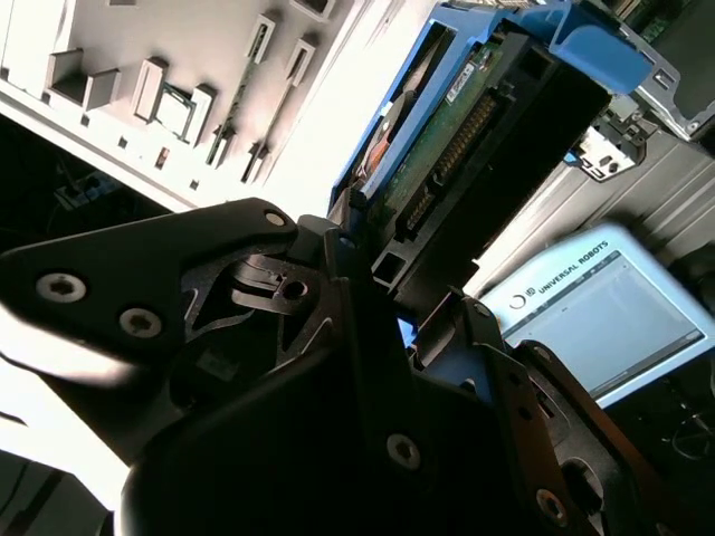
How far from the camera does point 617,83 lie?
0.104 metres

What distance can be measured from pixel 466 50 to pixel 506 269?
1.261 feet

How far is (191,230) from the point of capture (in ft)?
0.305

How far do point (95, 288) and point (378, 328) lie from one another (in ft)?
0.170

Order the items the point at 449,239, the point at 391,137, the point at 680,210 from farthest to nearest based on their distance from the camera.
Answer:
the point at 680,210 > the point at 391,137 > the point at 449,239

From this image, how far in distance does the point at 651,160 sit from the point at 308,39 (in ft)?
1.111

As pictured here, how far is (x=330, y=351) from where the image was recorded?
0.287 feet

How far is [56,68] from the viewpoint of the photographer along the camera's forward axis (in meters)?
0.372

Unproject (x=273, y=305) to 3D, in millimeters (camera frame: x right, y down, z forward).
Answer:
(-21, 10, 112)

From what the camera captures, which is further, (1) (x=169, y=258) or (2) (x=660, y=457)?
(2) (x=660, y=457)

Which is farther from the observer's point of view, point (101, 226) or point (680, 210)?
point (101, 226)

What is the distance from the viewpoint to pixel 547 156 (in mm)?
115

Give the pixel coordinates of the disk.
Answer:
[469, 133]

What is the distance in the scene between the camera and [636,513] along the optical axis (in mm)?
86

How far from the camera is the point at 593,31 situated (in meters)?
0.099

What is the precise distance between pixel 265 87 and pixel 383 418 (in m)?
0.386

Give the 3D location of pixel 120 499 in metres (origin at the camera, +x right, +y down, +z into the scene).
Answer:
(-0.029, 0.029, 0.054)

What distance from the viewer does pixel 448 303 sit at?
5.35 inches
